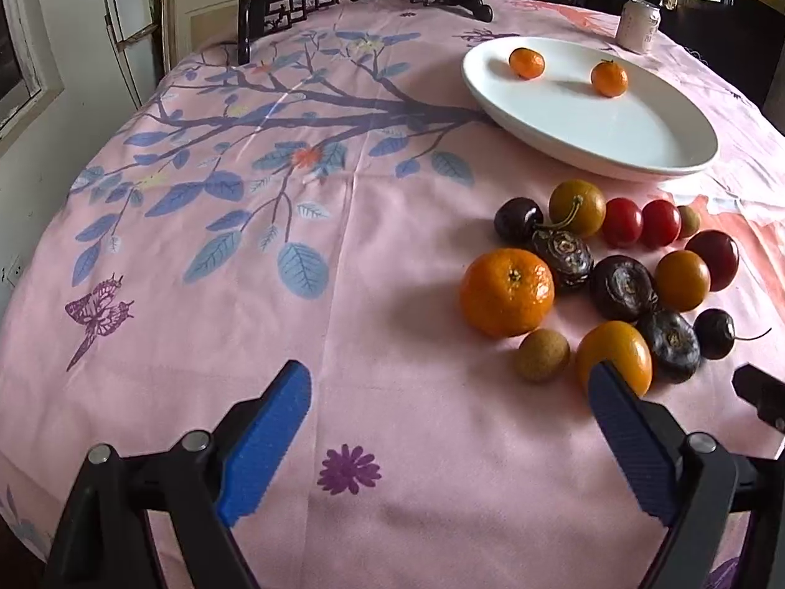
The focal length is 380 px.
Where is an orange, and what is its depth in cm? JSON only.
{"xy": [508, 288], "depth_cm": 16.9}
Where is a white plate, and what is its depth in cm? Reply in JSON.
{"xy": [650, 134], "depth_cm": 32.0}
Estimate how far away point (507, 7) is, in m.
0.594
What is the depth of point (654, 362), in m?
0.162
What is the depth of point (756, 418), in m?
0.153
